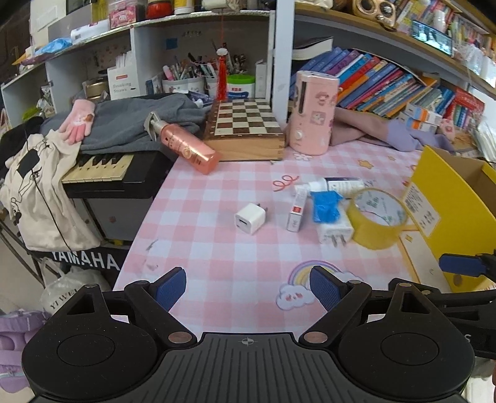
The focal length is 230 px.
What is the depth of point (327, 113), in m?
0.387
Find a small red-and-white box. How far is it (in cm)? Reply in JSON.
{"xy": [297, 211], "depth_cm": 27.7}
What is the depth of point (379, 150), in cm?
50.0
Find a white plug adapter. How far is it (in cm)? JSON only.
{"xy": [335, 231], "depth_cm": 26.8}
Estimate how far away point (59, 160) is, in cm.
38.5
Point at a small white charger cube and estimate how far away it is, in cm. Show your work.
Position in the image: (250, 218)
Endpoints: (239, 229), (261, 207)
Span in pixels = √((261 - 239)² + (229 - 207)²) = 31 px
Physical span ≈ 3.8 cm
Depth = focal length × physical span / span in pixels = 230 × 3.8 / 31 = 28.2 cm
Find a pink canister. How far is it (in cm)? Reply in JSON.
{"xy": [313, 116], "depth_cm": 39.0}
